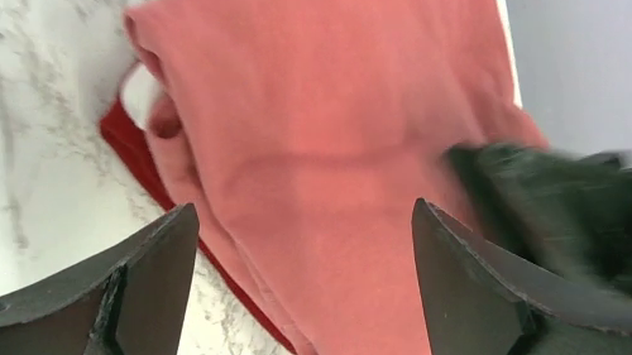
The fabric seen at [324, 65] lies ahead of the gripper tips, along the gripper axis, by 5 inches.
With the gripper as reference, the fabric seen at [324, 65] sits to the right.
